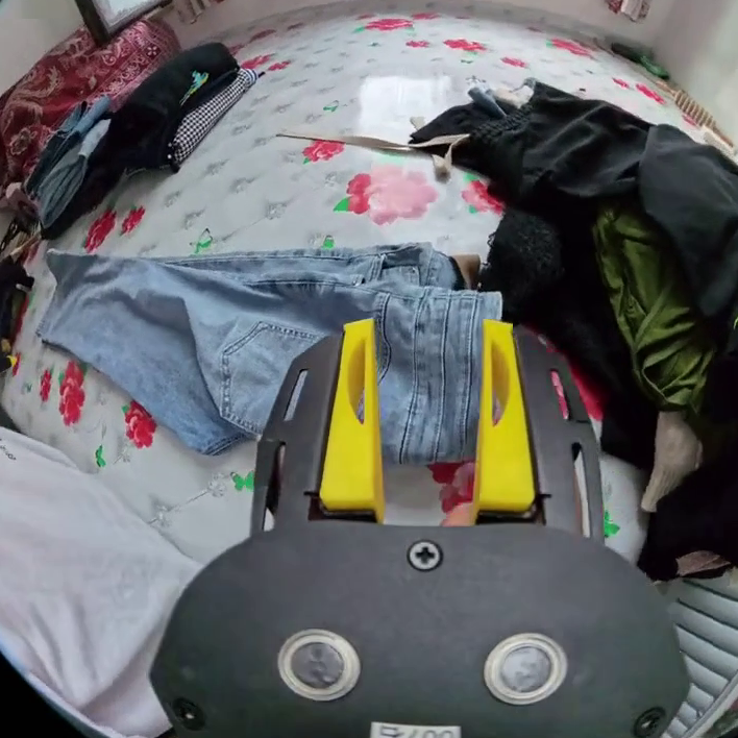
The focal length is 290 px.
The z-distance from the camera to pixel (191,206) is 55.6 cm.
From the viewpoint of this photo, pixel (515,302) is 37.9 cm away.
Pixel (517,229) lies at roughly 37.8 cm from the camera.
